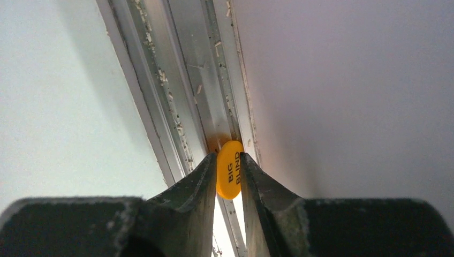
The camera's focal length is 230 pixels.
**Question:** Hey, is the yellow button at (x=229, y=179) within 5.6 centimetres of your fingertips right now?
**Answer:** Yes.

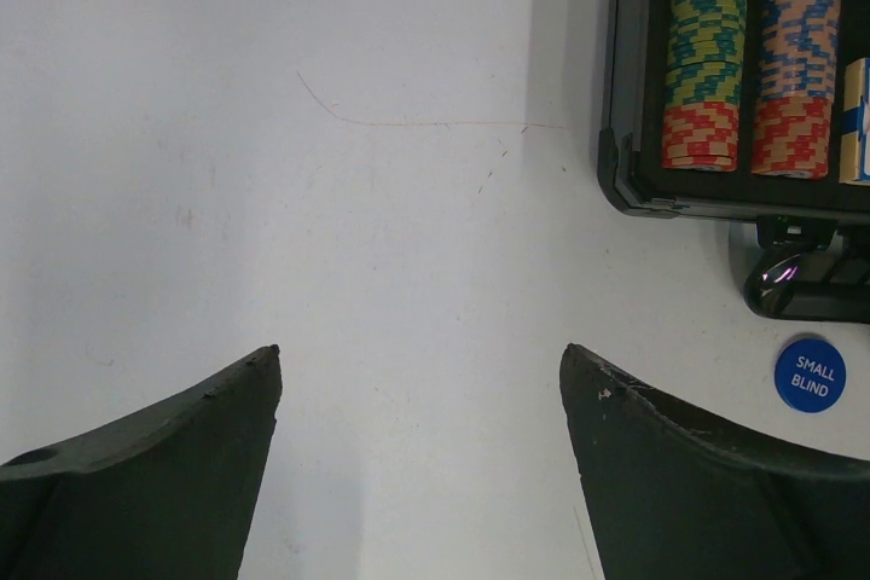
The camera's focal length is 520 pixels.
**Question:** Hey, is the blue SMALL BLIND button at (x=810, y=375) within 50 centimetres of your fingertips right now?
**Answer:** Yes.

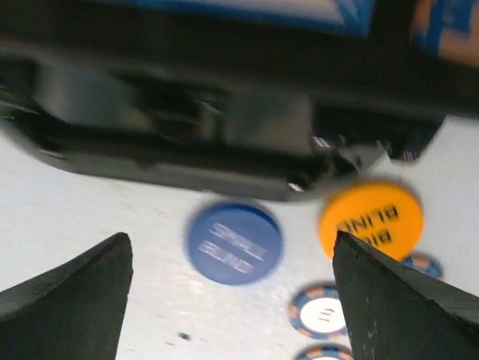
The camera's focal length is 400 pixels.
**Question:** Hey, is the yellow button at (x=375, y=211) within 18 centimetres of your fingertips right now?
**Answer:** Yes.

